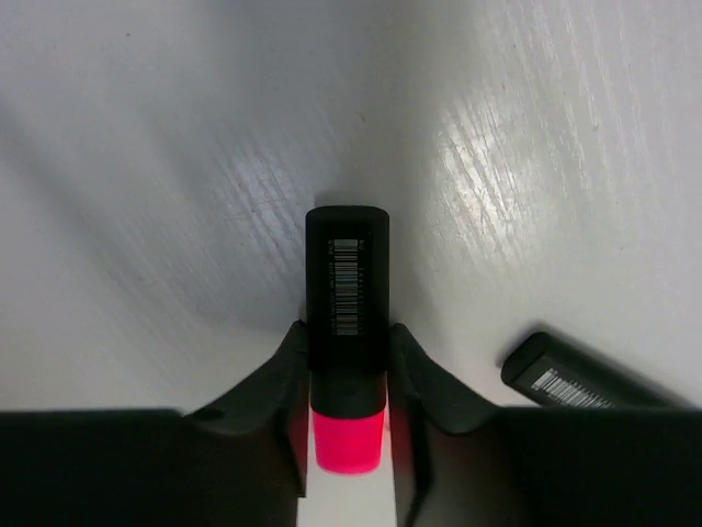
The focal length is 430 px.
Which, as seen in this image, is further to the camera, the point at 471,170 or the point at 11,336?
the point at 11,336

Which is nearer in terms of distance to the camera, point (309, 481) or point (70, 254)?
point (70, 254)

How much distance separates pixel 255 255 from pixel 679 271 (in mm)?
132

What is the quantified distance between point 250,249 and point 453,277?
2.53 inches

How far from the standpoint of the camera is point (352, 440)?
5.58 inches

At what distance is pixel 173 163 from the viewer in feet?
0.402

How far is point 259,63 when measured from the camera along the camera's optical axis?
0.356 feet

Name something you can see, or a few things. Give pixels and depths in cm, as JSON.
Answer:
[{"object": "pink cap", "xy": [349, 443], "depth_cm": 14.2}]

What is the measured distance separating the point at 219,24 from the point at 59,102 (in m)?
0.051

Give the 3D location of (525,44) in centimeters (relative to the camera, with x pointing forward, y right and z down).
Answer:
(10.3, 4.0, -5.4)

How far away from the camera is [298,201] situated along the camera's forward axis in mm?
126

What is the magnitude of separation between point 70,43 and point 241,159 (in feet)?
0.164

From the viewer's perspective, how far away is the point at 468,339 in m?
0.148

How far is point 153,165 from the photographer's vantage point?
0.404ft

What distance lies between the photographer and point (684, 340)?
0.473 ft

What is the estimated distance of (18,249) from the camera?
0.140m

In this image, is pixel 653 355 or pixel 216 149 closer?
pixel 216 149

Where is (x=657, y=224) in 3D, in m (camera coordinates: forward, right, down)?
(0.124, 0.087, -0.013)
